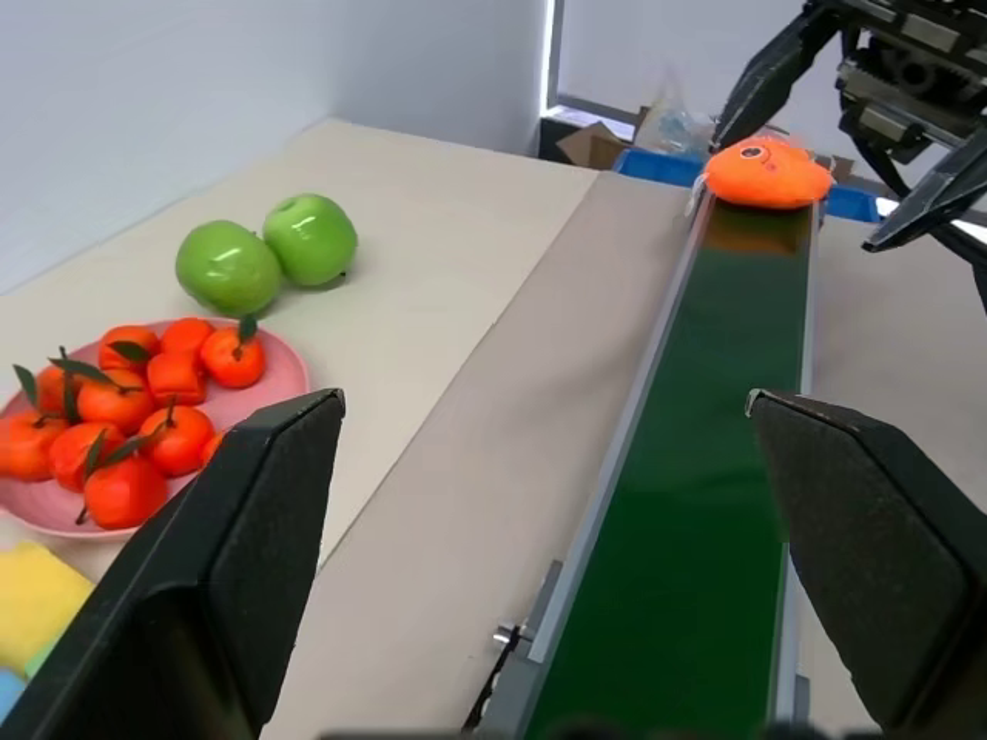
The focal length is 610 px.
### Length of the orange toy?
110 millimeters, roughly.

